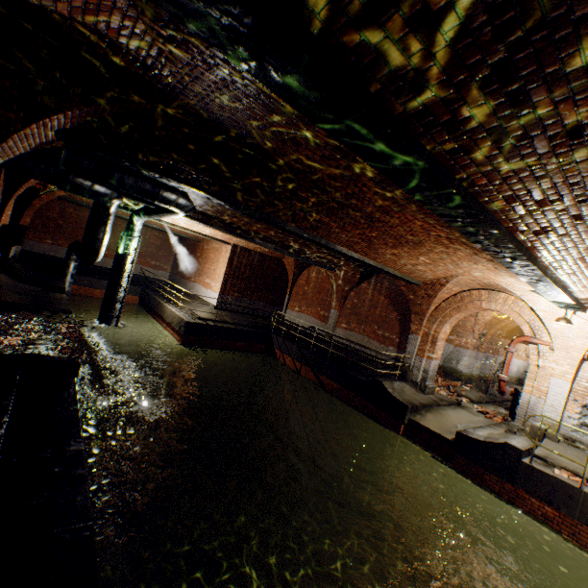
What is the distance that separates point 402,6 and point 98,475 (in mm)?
13885

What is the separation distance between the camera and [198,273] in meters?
21.0

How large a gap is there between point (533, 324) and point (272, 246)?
10.2m

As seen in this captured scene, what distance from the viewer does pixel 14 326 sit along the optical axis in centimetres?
817

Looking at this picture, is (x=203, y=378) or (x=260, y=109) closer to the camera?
(x=260, y=109)

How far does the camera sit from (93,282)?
2071cm

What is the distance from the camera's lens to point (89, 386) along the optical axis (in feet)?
48.6

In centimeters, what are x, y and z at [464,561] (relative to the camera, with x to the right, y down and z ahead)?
(483, 757, 876)

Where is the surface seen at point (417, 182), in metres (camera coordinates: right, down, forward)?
(1.35, -1.23, 3.34)

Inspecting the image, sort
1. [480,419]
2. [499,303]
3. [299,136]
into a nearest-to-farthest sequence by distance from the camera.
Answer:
[299,136], [499,303], [480,419]

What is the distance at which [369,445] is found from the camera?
1173 cm

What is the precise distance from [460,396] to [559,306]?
803 cm

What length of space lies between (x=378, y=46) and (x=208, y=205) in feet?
29.4

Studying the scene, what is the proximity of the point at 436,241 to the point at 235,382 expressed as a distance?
13.4 m

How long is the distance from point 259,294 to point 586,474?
626 inches

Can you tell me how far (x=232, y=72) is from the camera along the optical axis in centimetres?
278

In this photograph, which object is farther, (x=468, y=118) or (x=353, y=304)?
(x=353, y=304)

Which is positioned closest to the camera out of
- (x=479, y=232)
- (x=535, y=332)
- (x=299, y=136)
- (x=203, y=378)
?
(x=299, y=136)

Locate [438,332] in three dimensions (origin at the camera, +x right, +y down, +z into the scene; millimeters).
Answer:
(6035, 1621, 12803)

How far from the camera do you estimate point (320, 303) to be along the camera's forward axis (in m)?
18.5

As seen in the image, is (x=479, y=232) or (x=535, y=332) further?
(x=535, y=332)

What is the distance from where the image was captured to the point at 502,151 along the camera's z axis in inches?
111

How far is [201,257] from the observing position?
21.2 m
